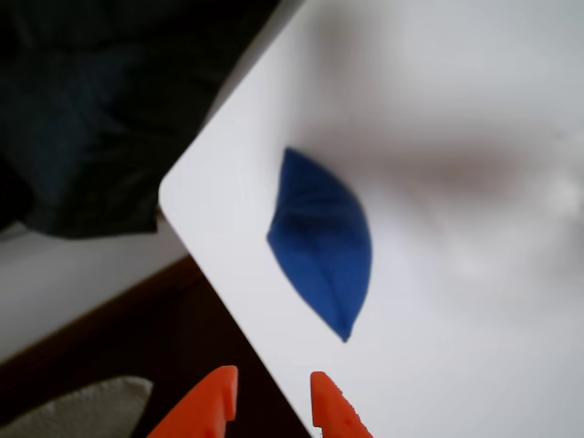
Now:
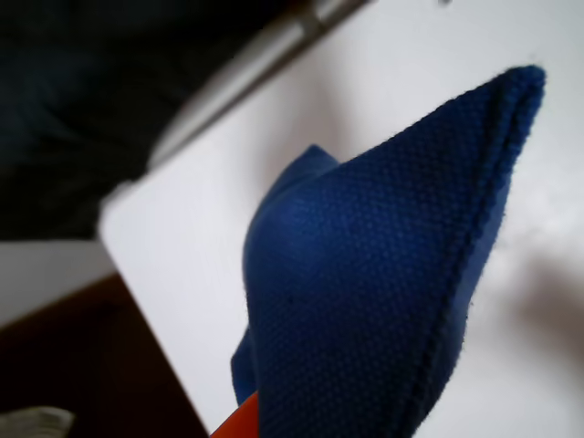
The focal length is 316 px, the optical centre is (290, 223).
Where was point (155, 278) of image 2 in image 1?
[211, 247]
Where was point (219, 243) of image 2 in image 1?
[265, 203]
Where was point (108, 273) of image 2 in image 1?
[171, 262]
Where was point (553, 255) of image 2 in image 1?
out of view
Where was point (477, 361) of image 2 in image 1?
[554, 293]
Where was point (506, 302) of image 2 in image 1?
[582, 221]
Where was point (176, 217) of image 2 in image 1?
[222, 184]
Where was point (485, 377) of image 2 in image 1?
[564, 309]
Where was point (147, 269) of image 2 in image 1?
[202, 239]
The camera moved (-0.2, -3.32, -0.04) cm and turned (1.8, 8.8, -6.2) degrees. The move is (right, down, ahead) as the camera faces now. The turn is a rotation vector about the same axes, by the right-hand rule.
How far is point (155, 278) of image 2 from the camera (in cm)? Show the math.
In image 1: (211, 247)
Lens distortion: small
Without the rotation = (211, 247) rotated by (-1.8, -8.8, 6.2) degrees = (154, 247)
Disparity in y = 247 − 278 = -31 px
Pixels from centre = 247 − 223 = 24 px
Depth = (focal length × move down − pixels from centre × move ahead) / disparity = (316 × (-3.32) − 24 × (-0.04)) / (-31) = (-1049.12 − (-0.96)) / (-31) = -1048.16 / (-31) = 33.8 cm
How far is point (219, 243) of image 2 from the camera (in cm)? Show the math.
In image 1: (265, 203)
Lens distortion: small
Without the rotation = (265, 203) rotated by (-1.8, -8.8, 6.2) degrees = (217, 207)
Disparity in y = 207 − 243 = -36 px
Pixels from centre = 207 − 223 = -16 px
Depth = (focal length × move down − pixels from centre × move ahead) / disparity = (316 × (-3.32) − (-16) × (-0.04)) / (-36) = (-1049.12 − 0.64) / (-36) = -1049.76 / (-36) = 29.2 cm
